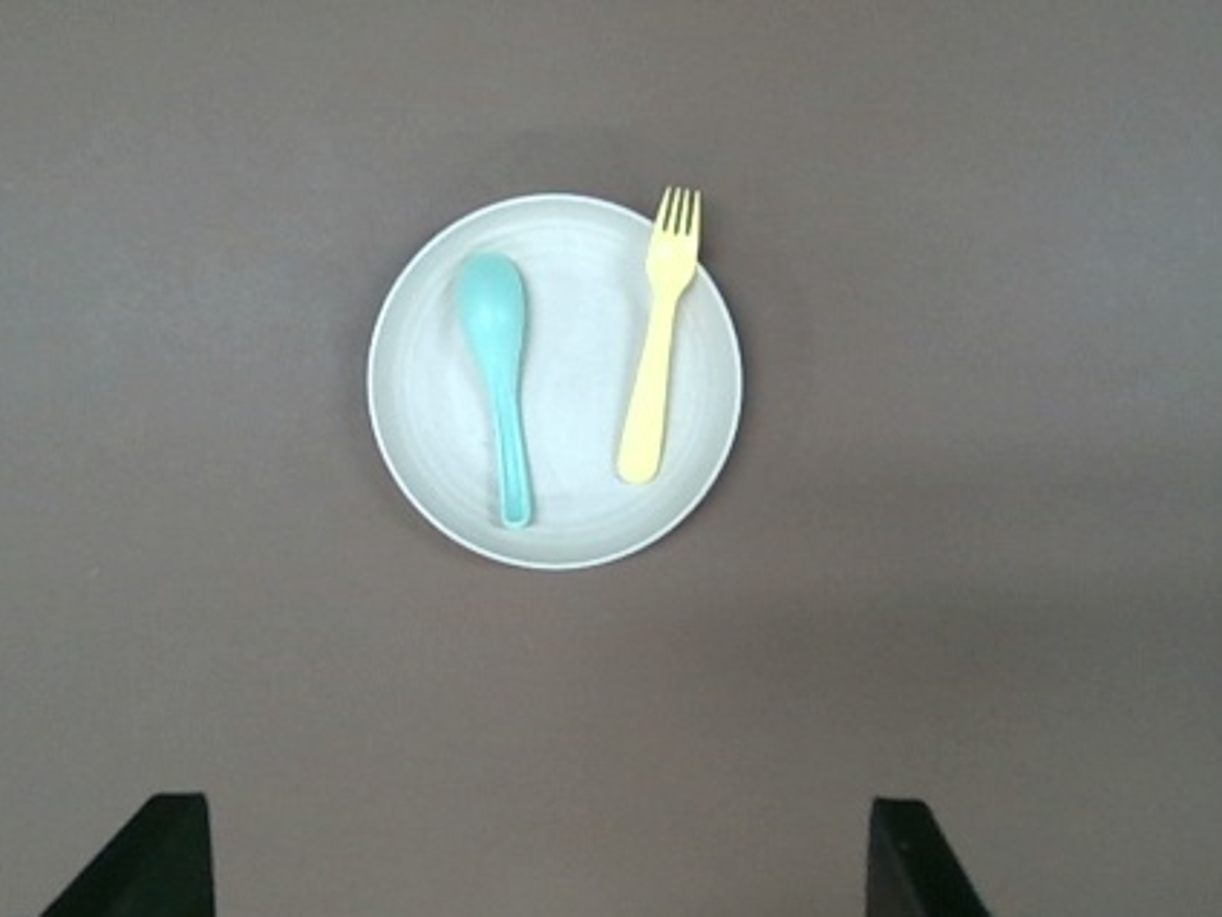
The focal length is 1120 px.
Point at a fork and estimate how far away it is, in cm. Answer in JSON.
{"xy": [675, 229], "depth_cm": 58.3}
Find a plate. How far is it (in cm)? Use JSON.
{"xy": [580, 249], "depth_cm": 60.8}
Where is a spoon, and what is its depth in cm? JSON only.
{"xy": [491, 292], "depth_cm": 59.0}
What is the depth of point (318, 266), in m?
0.610
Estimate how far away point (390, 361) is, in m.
0.604
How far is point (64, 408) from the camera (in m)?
0.614
